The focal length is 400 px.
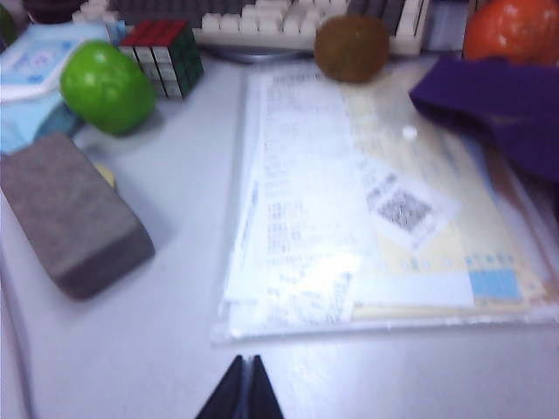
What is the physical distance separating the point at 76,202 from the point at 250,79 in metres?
0.230

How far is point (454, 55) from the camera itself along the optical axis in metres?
0.413

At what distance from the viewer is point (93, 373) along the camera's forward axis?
23.5 cm

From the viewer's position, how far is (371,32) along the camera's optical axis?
36.1cm

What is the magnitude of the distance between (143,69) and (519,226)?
1.205ft

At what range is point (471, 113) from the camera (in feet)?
0.903

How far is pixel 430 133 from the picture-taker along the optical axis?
32.9cm

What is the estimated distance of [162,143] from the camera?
37.8 centimetres

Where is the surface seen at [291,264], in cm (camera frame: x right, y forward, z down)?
(0.4, 26.1, 3.7)

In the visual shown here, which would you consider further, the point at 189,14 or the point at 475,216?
the point at 189,14

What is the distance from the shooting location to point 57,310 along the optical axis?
266 millimetres

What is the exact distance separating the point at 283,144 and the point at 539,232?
20.0 cm

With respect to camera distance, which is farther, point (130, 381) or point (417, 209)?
point (417, 209)

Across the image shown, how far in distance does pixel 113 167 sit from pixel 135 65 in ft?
0.308

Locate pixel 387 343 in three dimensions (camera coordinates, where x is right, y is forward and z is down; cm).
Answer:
(5.9, 22.8, 7.7)

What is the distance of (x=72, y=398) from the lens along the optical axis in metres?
0.226

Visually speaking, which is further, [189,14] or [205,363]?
[189,14]

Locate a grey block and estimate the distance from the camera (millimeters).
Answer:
(71, 214), 278 millimeters
